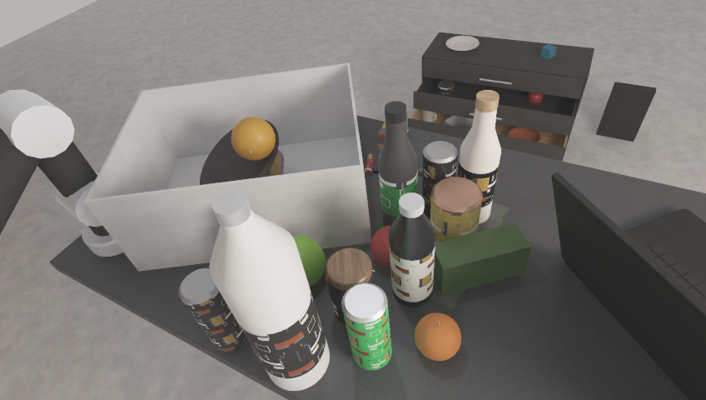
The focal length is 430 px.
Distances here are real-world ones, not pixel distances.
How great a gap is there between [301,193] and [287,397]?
0.918 ft

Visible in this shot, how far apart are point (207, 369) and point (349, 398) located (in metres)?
1.220

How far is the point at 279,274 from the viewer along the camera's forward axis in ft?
1.339

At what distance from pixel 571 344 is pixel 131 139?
30.02 inches

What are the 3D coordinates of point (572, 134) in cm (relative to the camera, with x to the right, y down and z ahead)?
(116.3, -34.7, 229.4)

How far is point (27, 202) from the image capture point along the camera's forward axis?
7.766 feet

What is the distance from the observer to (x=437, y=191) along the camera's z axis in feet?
2.102

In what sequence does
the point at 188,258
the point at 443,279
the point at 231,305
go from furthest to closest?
the point at 188,258 > the point at 443,279 > the point at 231,305

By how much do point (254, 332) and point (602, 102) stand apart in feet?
8.549

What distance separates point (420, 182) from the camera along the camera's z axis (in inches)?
32.06

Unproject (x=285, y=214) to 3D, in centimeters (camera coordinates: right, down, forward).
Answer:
(-10.4, 2.2, 66.3)

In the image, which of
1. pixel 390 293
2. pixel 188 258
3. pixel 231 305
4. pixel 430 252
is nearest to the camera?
pixel 231 305

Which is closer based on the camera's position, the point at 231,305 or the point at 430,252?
the point at 231,305

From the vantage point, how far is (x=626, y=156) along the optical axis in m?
2.138

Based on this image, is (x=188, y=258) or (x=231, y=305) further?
(x=188, y=258)

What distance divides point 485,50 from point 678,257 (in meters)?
1.587

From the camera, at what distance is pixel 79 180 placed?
2.209 feet

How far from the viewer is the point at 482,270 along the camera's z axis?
62.0 cm

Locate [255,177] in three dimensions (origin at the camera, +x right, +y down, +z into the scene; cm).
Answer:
(-17.2, -4.0, 76.1)

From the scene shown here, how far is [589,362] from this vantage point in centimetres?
55.4

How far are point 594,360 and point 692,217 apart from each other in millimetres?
312

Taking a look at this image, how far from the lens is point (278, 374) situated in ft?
1.751
